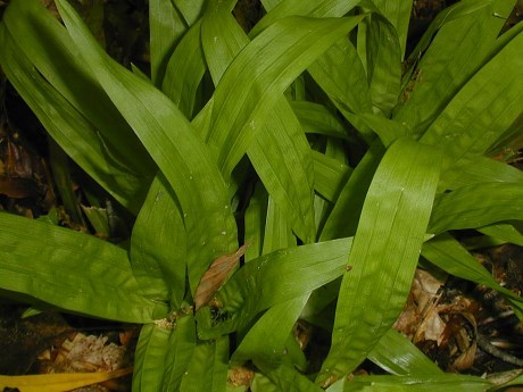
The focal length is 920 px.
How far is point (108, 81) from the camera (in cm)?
34.3
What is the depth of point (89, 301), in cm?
38.4
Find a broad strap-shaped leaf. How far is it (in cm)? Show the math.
Position in the image: (383, 255)
Opposite edges: (329, 384), (420, 143)
Size in the image = sqrt((420 - 329)^2 + (384 - 143)^2) = 258 px
Physical size ≈ 10.1 cm
Distance from the camera = focal length * physical size / size in the image = 920 * 10.1 / 258 = 36.0 cm
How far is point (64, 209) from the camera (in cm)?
51.4
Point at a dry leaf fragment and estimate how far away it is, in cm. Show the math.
Position in the image: (217, 275)
Opposite edges: (194, 305), (249, 241)
Size in the image = sqrt((249 - 194)^2 + (305 - 241)^2) = 84 px
Physical size ≈ 3.5 cm
Distance from the camera = focal length * physical size / size in the image = 920 * 3.5 / 84 = 38.3 cm
